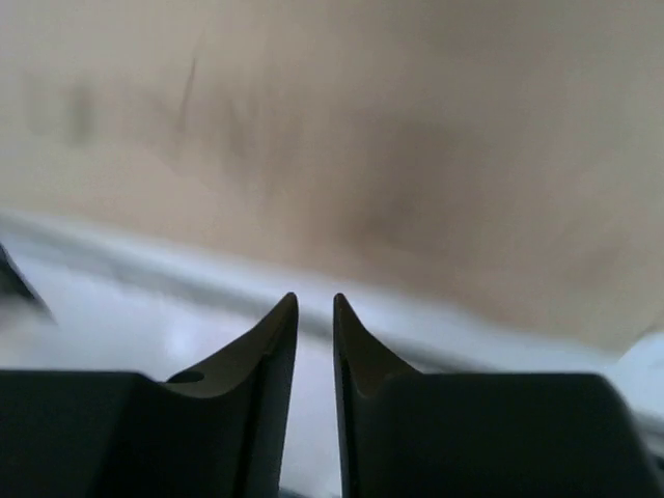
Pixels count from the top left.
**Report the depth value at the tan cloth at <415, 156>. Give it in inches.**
6.4

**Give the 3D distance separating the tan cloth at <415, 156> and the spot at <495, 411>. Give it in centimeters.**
14.3

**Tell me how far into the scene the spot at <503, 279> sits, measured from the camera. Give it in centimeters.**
20.3

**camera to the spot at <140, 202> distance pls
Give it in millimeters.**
232

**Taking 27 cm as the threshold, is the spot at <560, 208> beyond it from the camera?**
nope

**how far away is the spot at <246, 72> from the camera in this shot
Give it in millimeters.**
153

